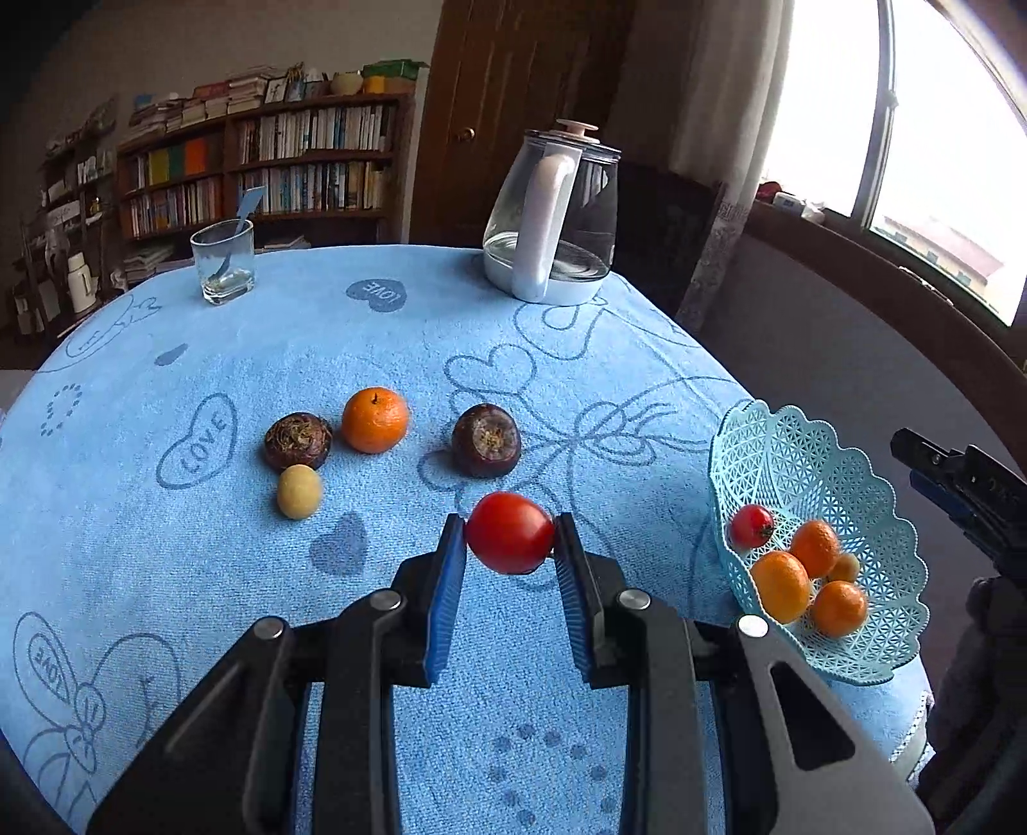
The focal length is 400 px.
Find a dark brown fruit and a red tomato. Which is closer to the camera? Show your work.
Dark brown fruit: at (486, 436), depth ≈ 22.3 cm
Red tomato: at (508, 528), depth ≈ 11.5 cm
Depths: 11.5 < 22.3
Answer: red tomato
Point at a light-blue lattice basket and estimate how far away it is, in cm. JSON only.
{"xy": [782, 462], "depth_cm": 25.5}
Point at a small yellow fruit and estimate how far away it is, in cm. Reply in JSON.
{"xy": [297, 485], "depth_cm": 17.5}
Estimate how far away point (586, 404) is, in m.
0.295
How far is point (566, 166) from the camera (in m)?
0.304
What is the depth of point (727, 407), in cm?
32.8
